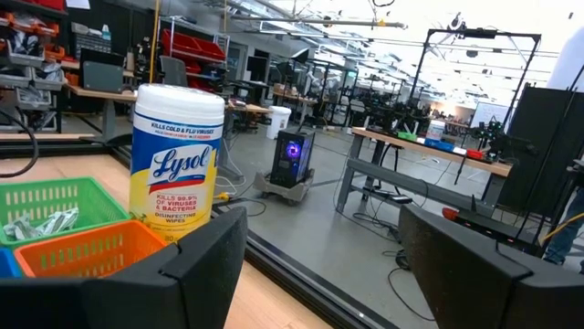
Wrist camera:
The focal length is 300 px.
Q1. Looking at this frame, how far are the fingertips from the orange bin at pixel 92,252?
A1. About 0.317 metres.

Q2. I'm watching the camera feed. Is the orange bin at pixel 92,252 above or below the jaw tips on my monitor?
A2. Below.

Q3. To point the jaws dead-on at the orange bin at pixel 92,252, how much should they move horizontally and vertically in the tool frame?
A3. 0.228 metres to the left / 0.143 metres down.

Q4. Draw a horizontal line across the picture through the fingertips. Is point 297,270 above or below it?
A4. Below.

